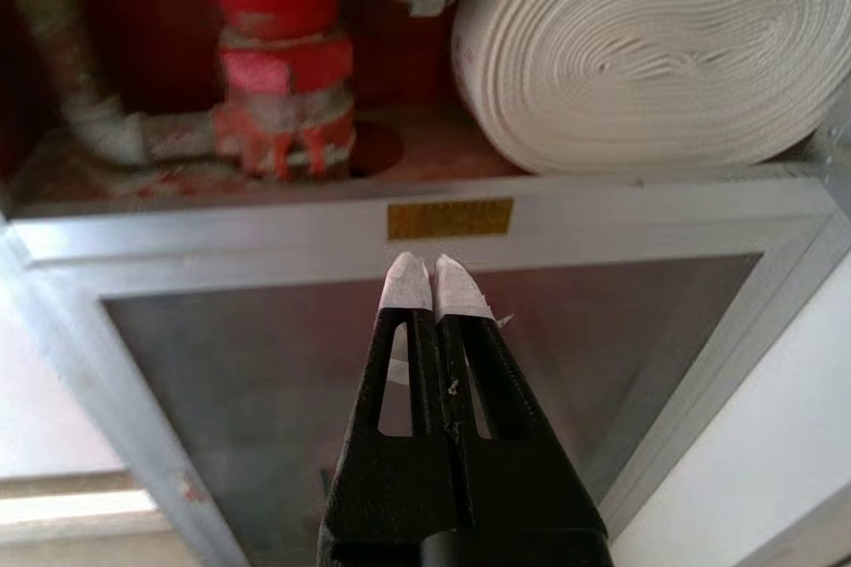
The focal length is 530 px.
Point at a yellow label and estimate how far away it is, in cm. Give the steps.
Pixel: (449, 218)
Opposite edges: (387, 222), (510, 216)
Size in the image = sqrt((510 - 387)^2 + (222 - 216)^2) = 123 px
Physical size ≈ 9.1 cm
Distance = focal length * physical size / size in the image = 530 * 9.1 / 123 = 39.2 cm
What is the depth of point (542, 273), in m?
0.441
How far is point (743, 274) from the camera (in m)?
0.459
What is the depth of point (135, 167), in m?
0.422
